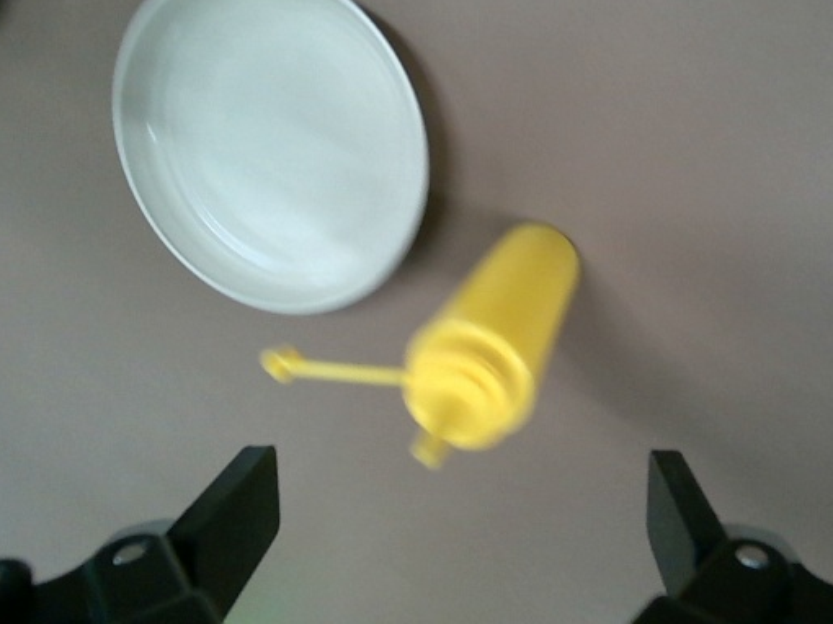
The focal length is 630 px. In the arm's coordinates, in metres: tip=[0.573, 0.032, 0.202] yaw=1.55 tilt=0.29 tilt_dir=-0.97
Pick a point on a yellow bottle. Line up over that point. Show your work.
Yellow bottle: pixel (476, 361)
Going straight down, the gripper lands at: (565, 257)
Gap right in the image ≈ -0.015 m
Gap up in the image ≈ -0.002 m
Image right, in the arm's axes = (cos(yaw), sin(yaw)) = (cos(1.55), sin(1.55)) = (0.021, 1.000)
Image up, in the arm's axes = (-sin(yaw), cos(yaw)) = (-1.000, 0.021)
Move = gap right * image right + gap up * image up = -0.015 * (0.021, 1.000) + (-0.002) * (-1.000, 0.021) = (0.002, -0.015) m
Target = tip + move = (0.573, 0.032) + (0.002, -0.015) = (0.575, 0.017) m
Length of the move = sqrt(0.002^2 + (-0.015)^2) = 0.015 m
Lined up before moving (within 0.02 m)? 0.015 < 0.02, so yes
